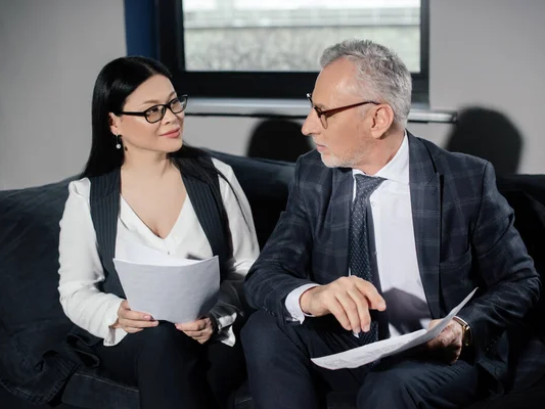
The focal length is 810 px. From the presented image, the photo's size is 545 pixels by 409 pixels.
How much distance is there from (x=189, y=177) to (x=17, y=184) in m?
1.51

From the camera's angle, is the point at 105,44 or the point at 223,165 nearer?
the point at 223,165

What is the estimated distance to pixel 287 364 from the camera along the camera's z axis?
1.76m

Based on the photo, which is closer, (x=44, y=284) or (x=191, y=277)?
(x=191, y=277)

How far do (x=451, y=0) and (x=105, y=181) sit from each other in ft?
4.03

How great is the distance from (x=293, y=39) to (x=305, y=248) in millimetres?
1399

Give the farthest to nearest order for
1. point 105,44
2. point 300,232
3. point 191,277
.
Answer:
point 105,44 > point 300,232 > point 191,277

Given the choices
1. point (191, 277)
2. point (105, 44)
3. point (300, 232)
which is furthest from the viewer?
point (105, 44)

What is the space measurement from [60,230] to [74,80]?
48.3 inches

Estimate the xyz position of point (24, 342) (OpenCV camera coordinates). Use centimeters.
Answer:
(-67, 37, 219)

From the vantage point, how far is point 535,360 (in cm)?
205

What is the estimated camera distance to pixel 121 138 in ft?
7.16

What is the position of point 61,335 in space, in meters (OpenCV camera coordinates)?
(-0.57, 0.36, 2.20)

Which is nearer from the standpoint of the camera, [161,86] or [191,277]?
[191,277]

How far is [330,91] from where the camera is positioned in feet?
6.29

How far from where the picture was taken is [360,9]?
307 cm

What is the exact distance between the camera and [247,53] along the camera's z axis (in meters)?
3.29

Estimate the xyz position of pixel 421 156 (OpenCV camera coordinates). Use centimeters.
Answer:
(36, -12, 197)

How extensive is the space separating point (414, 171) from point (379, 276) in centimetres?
27

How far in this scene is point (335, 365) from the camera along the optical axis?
158 centimetres

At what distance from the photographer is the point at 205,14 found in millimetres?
3315

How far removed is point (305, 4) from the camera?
3.15m

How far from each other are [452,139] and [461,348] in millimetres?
1076
